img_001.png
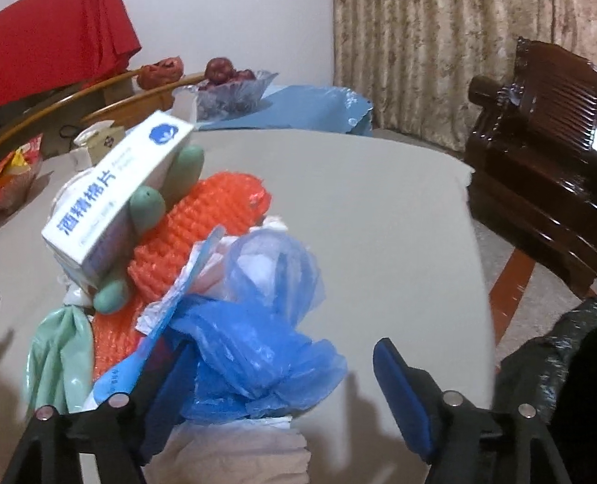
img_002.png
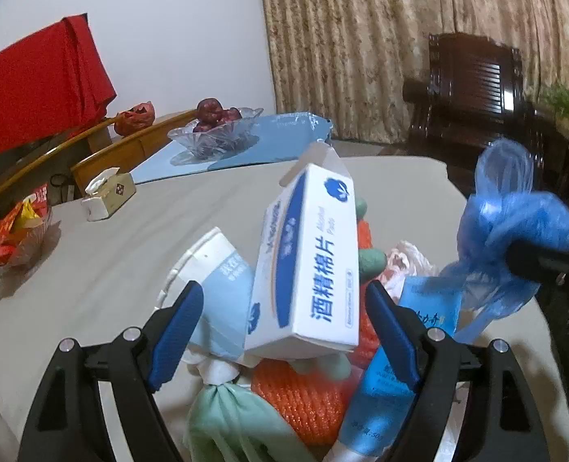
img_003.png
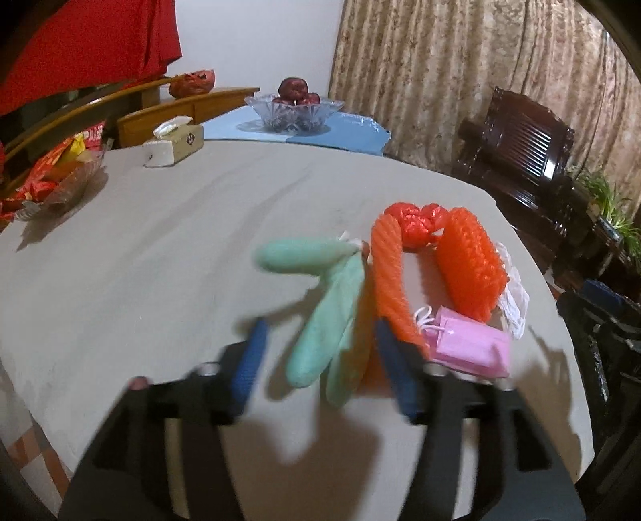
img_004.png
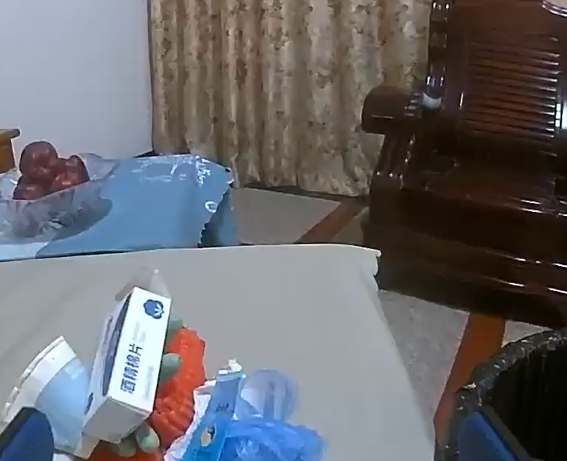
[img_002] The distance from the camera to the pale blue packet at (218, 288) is 14.0 centimeters.
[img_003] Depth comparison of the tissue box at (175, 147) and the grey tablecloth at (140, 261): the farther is the tissue box.
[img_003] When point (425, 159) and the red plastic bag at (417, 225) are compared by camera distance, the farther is point (425, 159).
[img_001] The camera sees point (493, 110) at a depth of 88.6 centimeters.
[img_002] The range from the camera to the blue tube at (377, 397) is 10.9 centimeters.
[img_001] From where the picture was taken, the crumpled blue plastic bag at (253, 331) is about 11.0 centimeters away.
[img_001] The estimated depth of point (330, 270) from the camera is 21.1 centimeters.
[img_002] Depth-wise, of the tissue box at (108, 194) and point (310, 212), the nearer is point (310, 212).
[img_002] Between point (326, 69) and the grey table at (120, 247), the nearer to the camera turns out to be the grey table at (120, 247).
